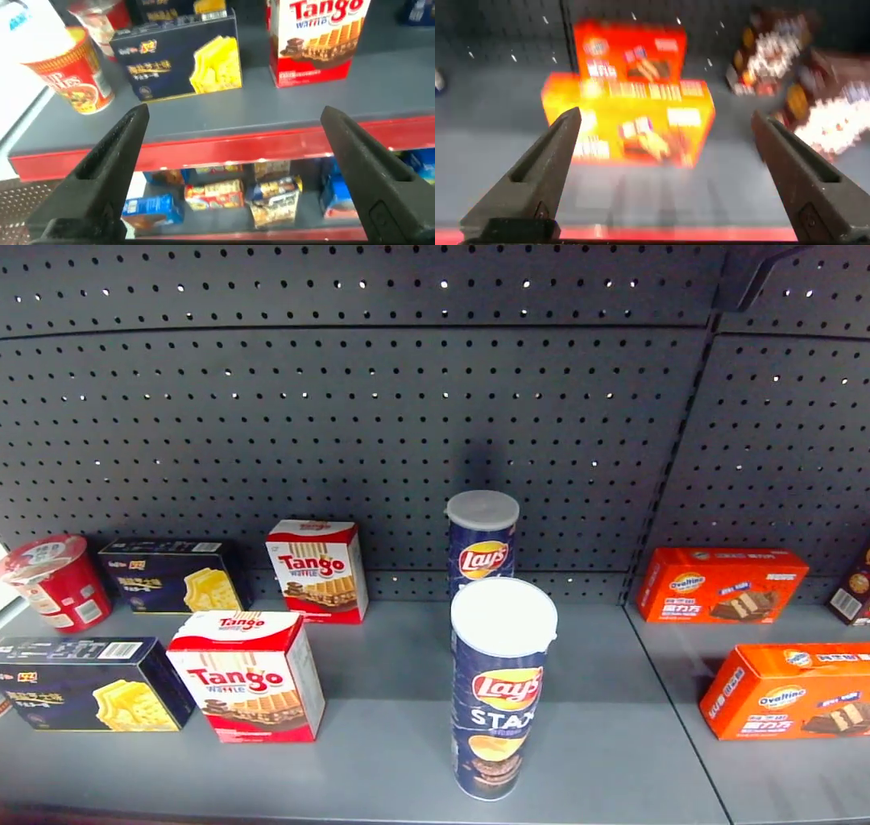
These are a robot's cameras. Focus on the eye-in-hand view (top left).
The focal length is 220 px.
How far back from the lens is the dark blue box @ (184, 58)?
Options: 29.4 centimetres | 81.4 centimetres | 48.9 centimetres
29.4 centimetres
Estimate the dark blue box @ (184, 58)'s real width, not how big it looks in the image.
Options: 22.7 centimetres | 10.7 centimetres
10.7 centimetres
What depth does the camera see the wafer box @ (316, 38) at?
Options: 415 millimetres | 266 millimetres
266 millimetres
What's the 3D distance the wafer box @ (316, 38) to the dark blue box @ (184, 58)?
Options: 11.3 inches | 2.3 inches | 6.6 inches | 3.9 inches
6.6 inches
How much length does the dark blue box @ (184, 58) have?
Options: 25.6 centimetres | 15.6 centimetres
15.6 centimetres
